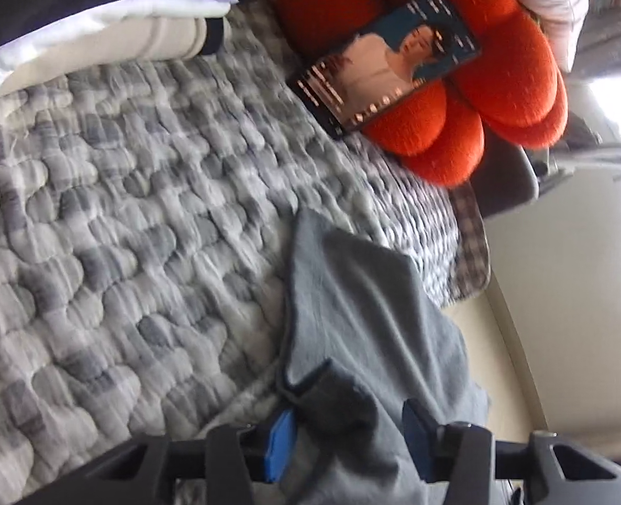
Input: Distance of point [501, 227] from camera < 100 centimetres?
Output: No.
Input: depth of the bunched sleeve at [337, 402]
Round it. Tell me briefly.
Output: Somewhere near 15 centimetres.
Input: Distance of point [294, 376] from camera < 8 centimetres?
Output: No.
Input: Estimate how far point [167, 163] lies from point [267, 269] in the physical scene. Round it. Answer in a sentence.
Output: That's roughly 8 centimetres.
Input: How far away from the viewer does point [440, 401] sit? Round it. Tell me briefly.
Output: Roughly 24 centimetres from the viewpoint.
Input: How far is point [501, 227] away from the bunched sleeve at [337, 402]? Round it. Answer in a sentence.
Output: The distance is about 213 centimetres.
